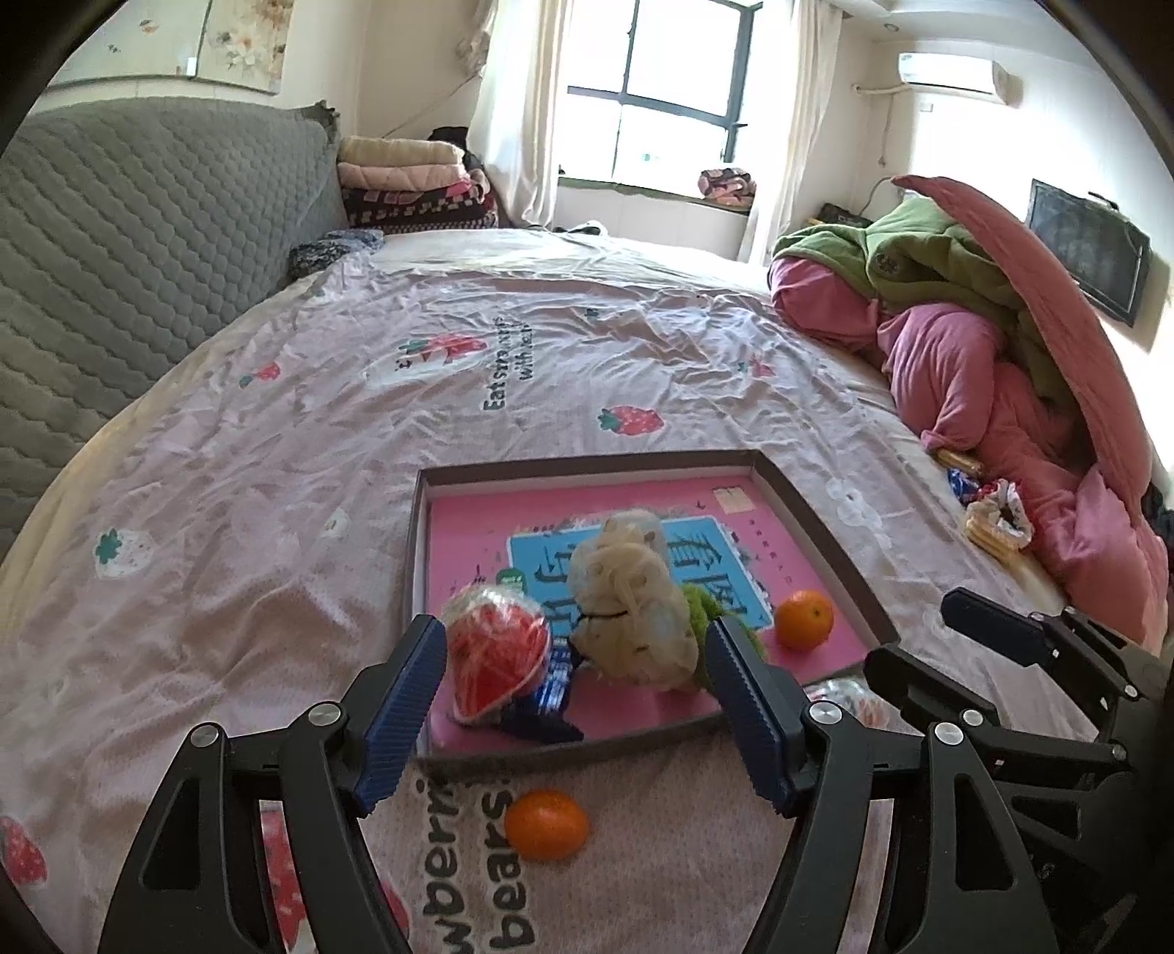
Question: In OpenGL-style texture coordinates with v = 0 at the bottom of the image, which has the greater v, the beige cloth toy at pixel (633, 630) or the orange at pixel (548, 826)?
Answer: the beige cloth toy

Question: If the items were listed from top to bottom as they appear in the image, would the orange at pixel (548, 826) come after the beige cloth toy?
Answer: yes

